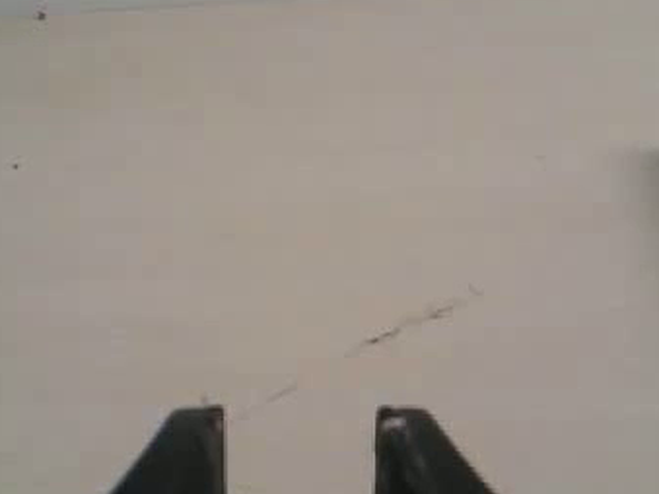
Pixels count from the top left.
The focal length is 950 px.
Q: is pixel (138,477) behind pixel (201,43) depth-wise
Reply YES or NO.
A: NO
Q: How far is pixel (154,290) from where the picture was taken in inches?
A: about 16.6 inches
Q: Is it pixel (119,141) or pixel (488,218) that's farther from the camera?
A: pixel (119,141)
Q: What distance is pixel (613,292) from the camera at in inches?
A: about 15.6 inches
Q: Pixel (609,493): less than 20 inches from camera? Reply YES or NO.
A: YES
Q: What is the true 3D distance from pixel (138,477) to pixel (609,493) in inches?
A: about 10.0 inches
